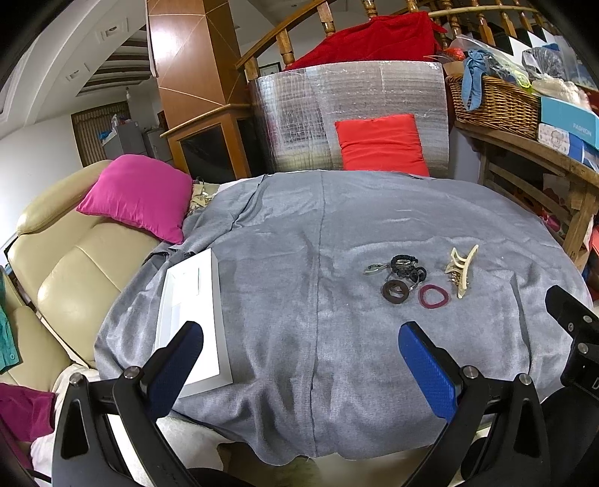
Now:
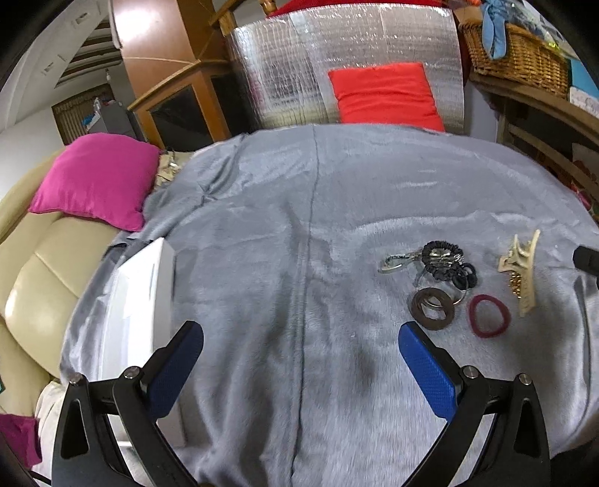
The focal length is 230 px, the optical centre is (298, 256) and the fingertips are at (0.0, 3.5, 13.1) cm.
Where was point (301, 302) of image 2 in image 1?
[316, 289]
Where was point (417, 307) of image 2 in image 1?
[386, 291]
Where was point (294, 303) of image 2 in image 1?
[311, 289]
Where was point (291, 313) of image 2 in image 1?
[309, 294]
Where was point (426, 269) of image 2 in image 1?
[393, 271]
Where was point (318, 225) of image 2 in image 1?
[324, 247]
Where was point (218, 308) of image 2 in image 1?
[257, 295]
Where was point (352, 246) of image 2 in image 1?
[346, 261]
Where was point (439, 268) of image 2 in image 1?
[401, 270]
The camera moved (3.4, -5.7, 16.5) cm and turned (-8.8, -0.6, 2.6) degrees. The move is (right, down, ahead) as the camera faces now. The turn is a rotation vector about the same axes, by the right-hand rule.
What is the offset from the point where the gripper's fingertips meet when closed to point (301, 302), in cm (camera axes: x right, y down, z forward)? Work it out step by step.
Same point in image 1: (316, 289)
Lens distortion: small
Without the rotation = (316, 289) rotated by (8.8, 0.6, -2.6) degrees = (319, 253)
Shift in y = 253 - 302 = -49 px
Pixels from centre = 253 - 256 = -3 px
Depth = (focal length * move down - pixels from centre * move ahead) / shift = (230 * (-5.7) - (-3) * 16.5) / (-49) = (-1311 - (-49.5)) / (-49) = -1261.5 / (-49) = 25.7 cm
Right of the camera = (x - centre x) * depth / focal length = (301 - 298) * 25.7 / 230 = 0.3 cm
Down from the camera = (y - centre y) * depth / focal length = (302 - 256) * 25.7 / 230 = 5.1 cm
Offset = (right, down, depth) - fingertips = (0.3, 5.1, 25.7) - (0.0, 3.5, 13.1) = (0.3, 1.6, 12.6) cm
If I closed now, would that point be between the fingertips? no
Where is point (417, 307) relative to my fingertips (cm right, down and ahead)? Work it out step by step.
Same point in image 1: (386, 291)
Lens distortion: noticeable, but triangulation still works here
Without the rotation = (386, 291) rotated by (8.8, 0.6, -2.6) degrees = (389, 251)
Shift in y = 251 - 307 = -56 px
Pixels from centre = 251 - 256 = -5 px
Depth = (focal length * move down - pixels from centre * move ahead) / shift = (230 * (-5.7) - (-5) * 16.5) / (-56) = (-1311 - (-82.5)) / (-56) = -1228.5 / (-56) = 21.9 cm
Right of the camera ~ 12.7 cm
Down from the camera ~ 5.4 cm
Offset = (right, down, depth) - fingertips = (12.7, 5.4, 21.9) - (0.0, 3.5, 13.1) = (12.7, 1.9, 8.8) cm
If I closed now, would that point be between the fingertips? no
